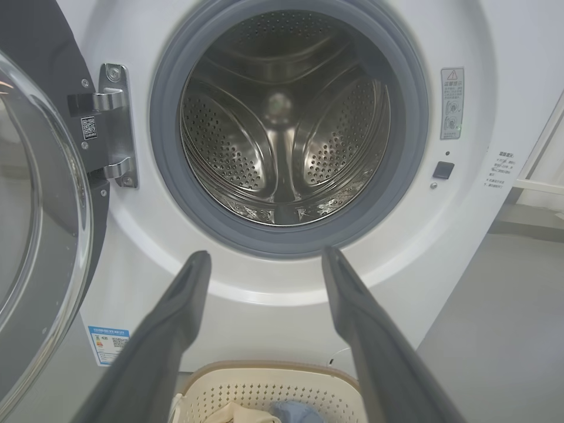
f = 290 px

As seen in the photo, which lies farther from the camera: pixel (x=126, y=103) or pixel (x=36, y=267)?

pixel (x=126, y=103)

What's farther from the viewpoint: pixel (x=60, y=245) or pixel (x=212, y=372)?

pixel (x=212, y=372)

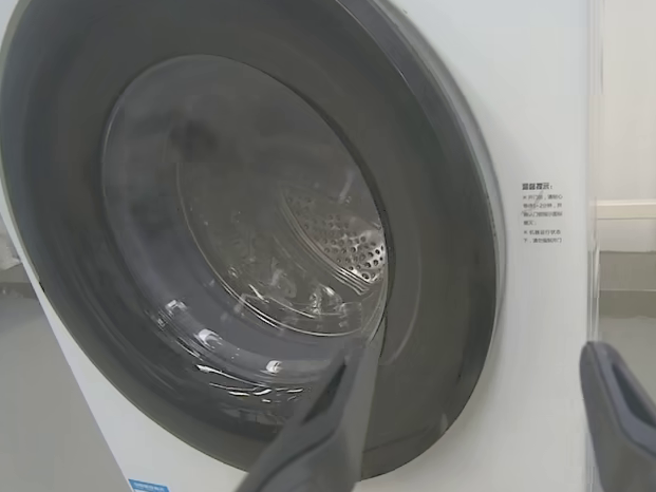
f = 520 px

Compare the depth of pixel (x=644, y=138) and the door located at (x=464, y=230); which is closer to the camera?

door located at (x=464, y=230)

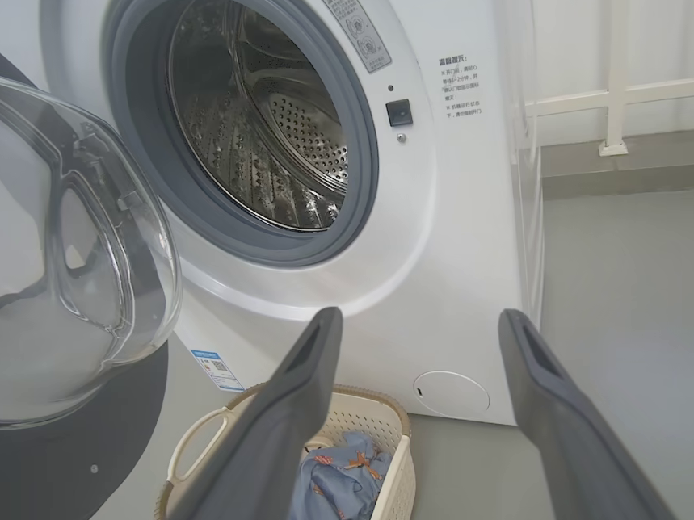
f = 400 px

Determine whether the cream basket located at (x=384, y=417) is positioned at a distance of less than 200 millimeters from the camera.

no

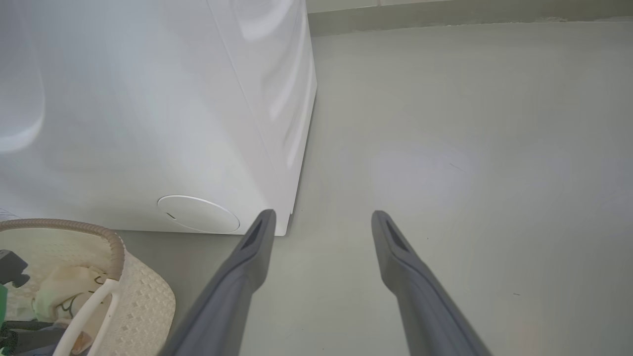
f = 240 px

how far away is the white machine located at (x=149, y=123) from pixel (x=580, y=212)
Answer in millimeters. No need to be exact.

536

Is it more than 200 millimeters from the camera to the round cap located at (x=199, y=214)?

yes

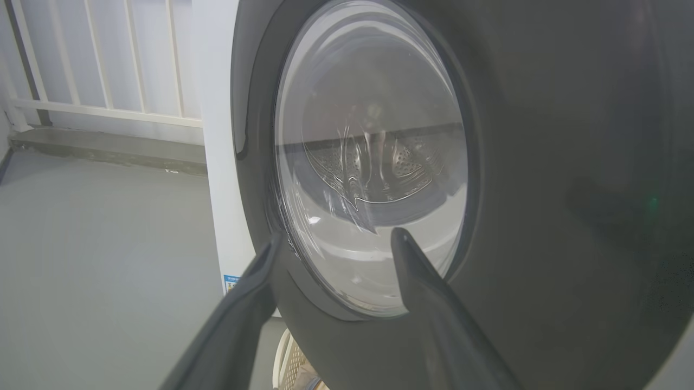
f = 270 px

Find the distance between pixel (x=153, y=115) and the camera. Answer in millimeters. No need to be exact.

1089

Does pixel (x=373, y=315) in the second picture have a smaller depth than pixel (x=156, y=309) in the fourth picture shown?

no

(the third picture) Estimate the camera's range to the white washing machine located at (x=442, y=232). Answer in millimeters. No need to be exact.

380

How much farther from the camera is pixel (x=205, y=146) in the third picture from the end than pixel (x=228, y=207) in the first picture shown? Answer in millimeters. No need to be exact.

211

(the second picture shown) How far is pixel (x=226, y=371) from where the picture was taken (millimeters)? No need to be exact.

543

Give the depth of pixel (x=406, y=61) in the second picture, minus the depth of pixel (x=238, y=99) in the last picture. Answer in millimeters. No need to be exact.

-54

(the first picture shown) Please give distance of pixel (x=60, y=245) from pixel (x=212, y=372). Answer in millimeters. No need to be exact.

315

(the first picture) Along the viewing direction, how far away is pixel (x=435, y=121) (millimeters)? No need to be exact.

329

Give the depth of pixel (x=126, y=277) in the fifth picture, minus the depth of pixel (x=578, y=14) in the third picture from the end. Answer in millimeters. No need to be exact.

-161

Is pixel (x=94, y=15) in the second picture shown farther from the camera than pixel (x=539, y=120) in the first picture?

yes

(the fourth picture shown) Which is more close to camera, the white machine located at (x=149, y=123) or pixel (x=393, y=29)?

white machine located at (x=149, y=123)

